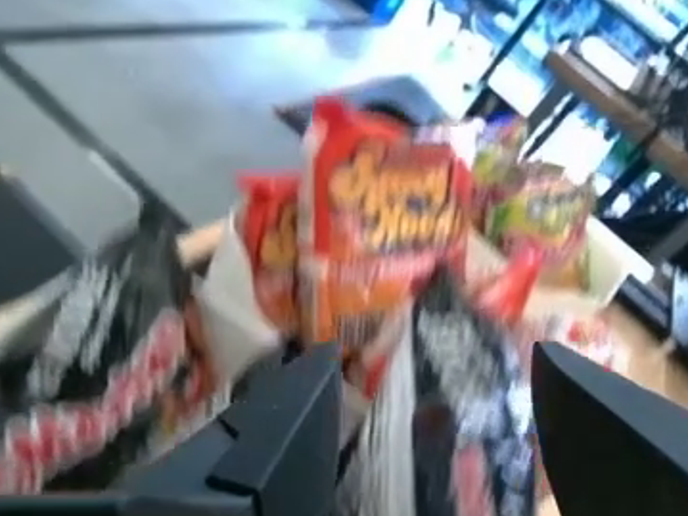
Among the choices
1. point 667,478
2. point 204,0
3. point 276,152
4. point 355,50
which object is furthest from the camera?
point 355,50

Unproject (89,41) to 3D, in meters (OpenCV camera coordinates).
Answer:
(-0.856, -0.731, 2.142)

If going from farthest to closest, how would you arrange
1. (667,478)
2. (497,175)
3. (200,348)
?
(497,175) > (200,348) > (667,478)

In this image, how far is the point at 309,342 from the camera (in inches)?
11.24

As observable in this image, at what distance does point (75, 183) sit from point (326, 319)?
4.931 ft

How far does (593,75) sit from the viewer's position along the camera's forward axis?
75.01 inches

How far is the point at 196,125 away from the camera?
2.108 m

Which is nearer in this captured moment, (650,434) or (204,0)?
(650,434)

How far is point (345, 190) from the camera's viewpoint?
27.7 centimetres

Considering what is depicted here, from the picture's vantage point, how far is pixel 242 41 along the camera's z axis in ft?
9.220

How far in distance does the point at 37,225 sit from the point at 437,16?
3.483m

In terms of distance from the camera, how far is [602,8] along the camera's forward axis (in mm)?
3824

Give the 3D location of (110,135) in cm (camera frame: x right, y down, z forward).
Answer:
(-66.9, -35.3, 182.5)

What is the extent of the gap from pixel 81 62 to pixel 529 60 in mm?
2980

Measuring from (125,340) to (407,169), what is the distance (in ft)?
0.493

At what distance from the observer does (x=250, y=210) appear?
293 mm

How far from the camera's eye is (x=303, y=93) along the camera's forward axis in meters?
2.756

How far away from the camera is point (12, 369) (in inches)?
7.62

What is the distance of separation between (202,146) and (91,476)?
1.955m

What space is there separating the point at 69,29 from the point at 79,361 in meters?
2.238

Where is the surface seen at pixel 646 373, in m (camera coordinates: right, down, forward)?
(0.303, 0.115, 0.601)

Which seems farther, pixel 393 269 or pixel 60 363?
pixel 393 269

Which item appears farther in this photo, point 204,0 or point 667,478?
point 204,0
